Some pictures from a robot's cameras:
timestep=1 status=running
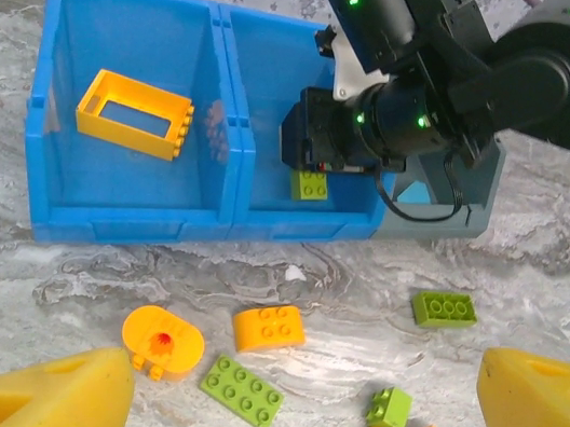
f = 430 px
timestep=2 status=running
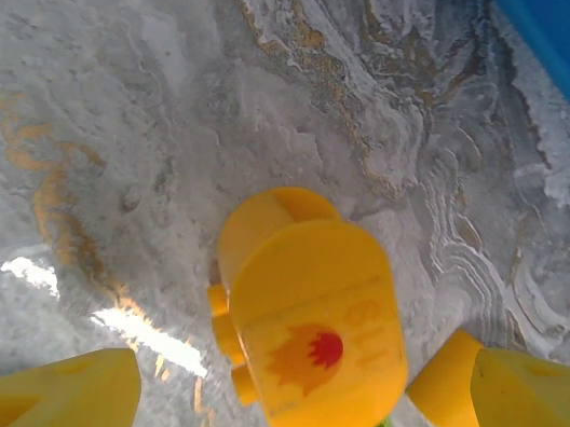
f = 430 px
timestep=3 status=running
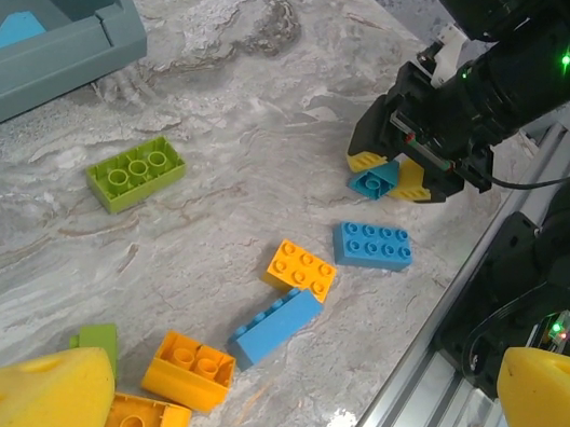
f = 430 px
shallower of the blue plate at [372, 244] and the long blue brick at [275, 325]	the long blue brick
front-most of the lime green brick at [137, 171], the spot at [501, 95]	the spot at [501, 95]
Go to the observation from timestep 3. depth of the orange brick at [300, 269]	12.5 in
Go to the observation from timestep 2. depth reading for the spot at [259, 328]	3.7 in
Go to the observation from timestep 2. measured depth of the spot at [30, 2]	3.6 in
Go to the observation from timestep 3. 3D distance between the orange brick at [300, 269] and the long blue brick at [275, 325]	2.1 in
